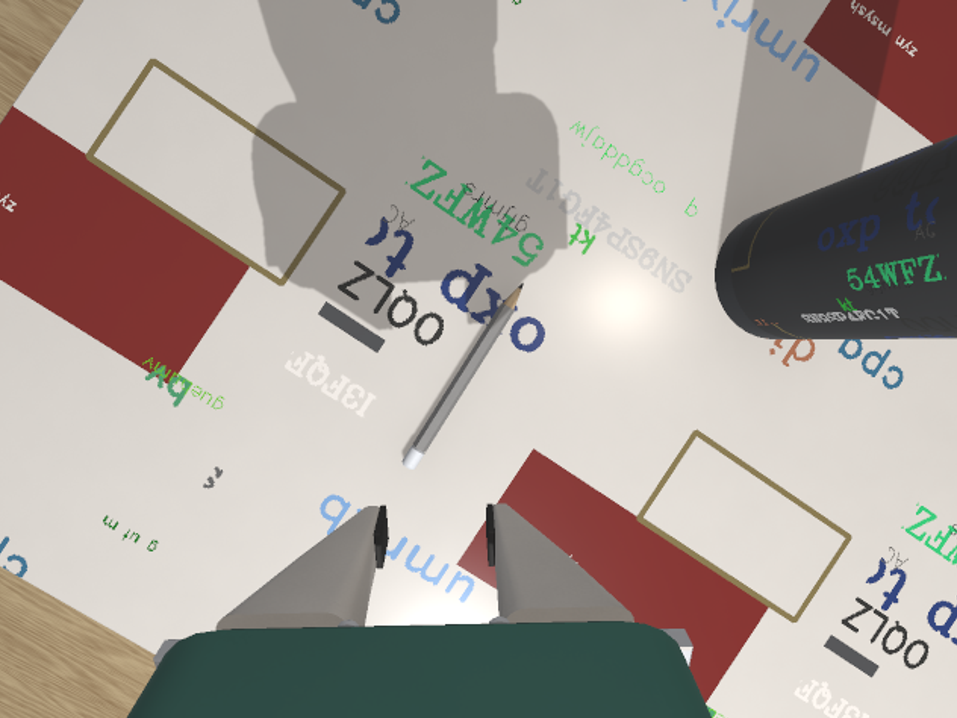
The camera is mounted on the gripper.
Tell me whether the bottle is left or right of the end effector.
right

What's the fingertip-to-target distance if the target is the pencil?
~3.4 inches

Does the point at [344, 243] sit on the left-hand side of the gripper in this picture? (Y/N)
Y

